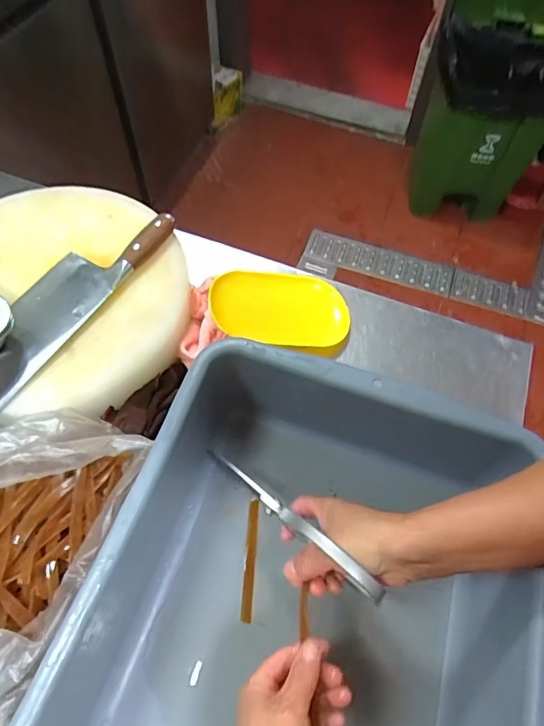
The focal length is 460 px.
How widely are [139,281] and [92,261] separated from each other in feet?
0.22

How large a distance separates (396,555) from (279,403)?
0.22 m

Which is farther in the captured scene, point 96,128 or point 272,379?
point 96,128

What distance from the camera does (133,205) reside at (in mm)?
635

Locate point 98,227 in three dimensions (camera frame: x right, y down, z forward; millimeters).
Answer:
(-234, -182, 617)

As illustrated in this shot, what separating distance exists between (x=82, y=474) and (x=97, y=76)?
931 millimetres

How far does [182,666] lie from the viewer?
46.1 cm

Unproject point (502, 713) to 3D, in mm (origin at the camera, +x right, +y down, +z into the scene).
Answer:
(192, 291, 380)

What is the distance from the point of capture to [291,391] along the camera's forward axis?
1.643ft

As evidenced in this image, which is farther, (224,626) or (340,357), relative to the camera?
(340,357)

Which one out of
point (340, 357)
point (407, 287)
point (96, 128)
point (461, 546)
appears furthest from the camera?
point (407, 287)

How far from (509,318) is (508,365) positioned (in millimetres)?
1354

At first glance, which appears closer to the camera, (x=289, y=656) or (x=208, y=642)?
(x=289, y=656)

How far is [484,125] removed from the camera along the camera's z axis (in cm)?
215.9

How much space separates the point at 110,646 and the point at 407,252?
1941mm

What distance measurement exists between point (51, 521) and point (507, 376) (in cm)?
58.8

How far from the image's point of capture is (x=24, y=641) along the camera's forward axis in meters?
0.37

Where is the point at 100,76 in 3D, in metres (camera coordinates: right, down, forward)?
(-0.374, -0.623, 0.996)

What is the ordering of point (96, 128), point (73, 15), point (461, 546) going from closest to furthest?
point (461, 546) < point (73, 15) < point (96, 128)

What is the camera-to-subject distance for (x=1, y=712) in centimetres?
34.6

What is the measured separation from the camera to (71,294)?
1.828 feet

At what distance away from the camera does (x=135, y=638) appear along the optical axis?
465mm

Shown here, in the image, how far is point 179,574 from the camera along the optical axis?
1.613ft
